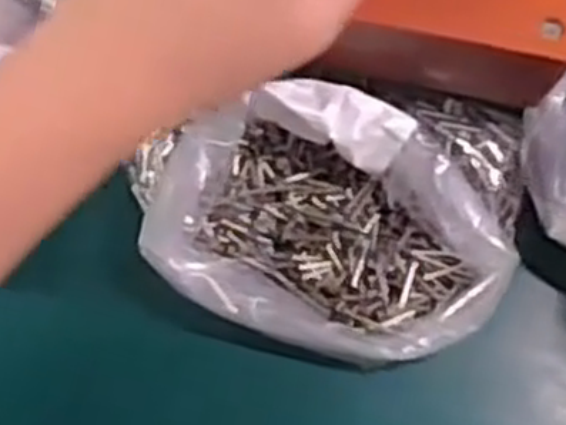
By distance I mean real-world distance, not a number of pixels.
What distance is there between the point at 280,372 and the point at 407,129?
0.097m

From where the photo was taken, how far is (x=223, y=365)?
1.245ft

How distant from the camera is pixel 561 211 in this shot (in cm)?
37.7

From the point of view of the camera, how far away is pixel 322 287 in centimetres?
38.7

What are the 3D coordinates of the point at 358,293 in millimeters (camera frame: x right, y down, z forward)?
(27, 28, 385)

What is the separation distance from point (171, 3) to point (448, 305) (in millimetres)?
152

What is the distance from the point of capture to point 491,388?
15.53 inches

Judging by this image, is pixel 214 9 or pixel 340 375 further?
pixel 340 375

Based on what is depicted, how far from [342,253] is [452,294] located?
0.135ft

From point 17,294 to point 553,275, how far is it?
0.624 feet

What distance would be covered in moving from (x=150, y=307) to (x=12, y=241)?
0.076 m

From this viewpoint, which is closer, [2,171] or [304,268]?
[2,171]

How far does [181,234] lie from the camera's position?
0.368 m

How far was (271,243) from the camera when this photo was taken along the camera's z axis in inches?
15.40

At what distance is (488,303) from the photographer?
37.4 centimetres

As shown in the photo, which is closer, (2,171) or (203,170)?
(2,171)

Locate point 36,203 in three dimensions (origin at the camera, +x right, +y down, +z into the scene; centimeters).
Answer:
(-7.2, -0.3, 31.1)

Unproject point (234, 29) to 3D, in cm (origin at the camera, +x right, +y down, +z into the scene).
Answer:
(-1.4, -5.3, 31.0)

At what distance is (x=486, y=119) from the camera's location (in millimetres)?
401

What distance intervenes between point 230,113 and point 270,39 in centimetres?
5.1

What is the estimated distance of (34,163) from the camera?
307 millimetres
